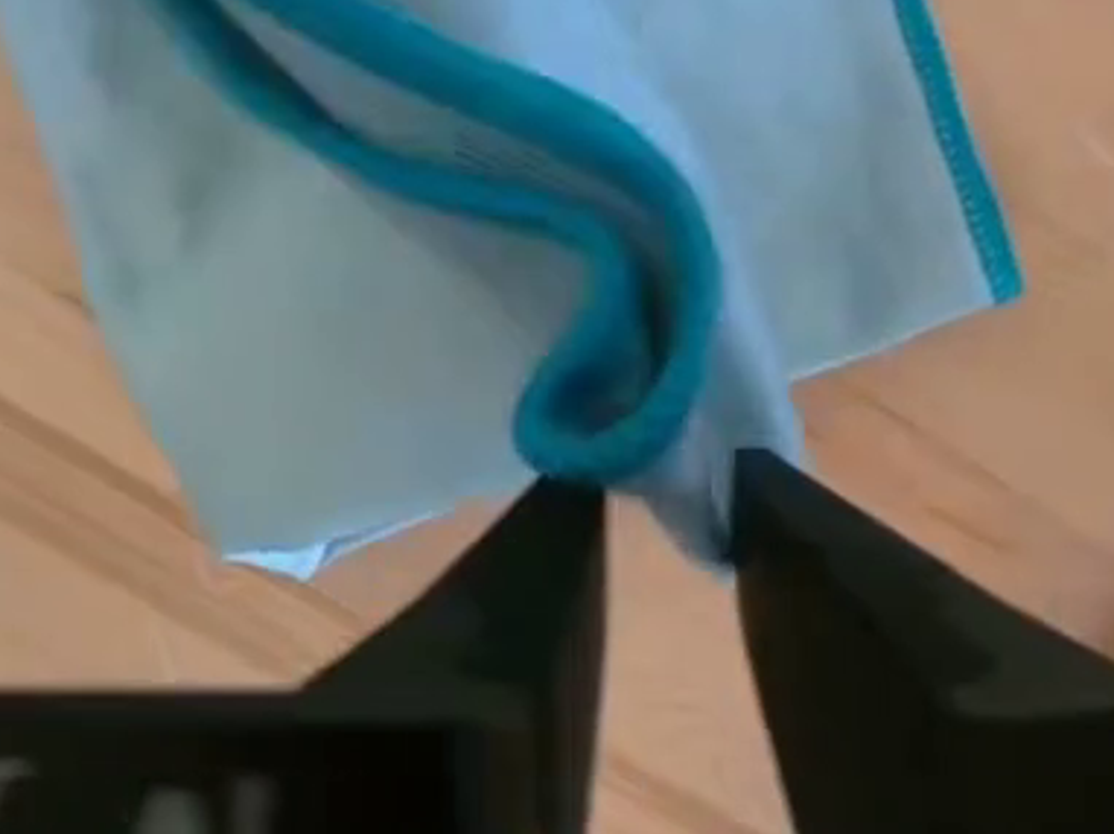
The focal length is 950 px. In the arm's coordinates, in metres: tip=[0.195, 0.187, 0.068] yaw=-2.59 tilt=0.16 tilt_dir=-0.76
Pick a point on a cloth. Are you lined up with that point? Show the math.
Cloth: at (482, 62)
Going straight down, the gripper lands at: (680, 483)
Gap right in the picture ≈ -0.029 m
Gap up in the picture ≈ 0.050 m
Picture right, in the arm's axes = (cos(yaw), sin(yaw)) = (cos(-2.59), sin(-2.59)) = (-0.852, -0.524)
Picture up, in the arm's axes = (-sin(yaw), cos(yaw)) = (0.524, -0.852)
Move = gap right × picture right + gap up × picture up = -0.029 × (-0.852, -0.524) + 0.050 × (0.524, -0.852) = (0.051, -0.027) m
Goal = tip + move = (0.195, 0.187) + (0.051, -0.027) = (0.246, 0.160) m
Length of the move = √(0.051² + (-0.027)²) = 0.058 m
Lined up (within 0.02 m)? 0.058 ≥ 0.02, so no
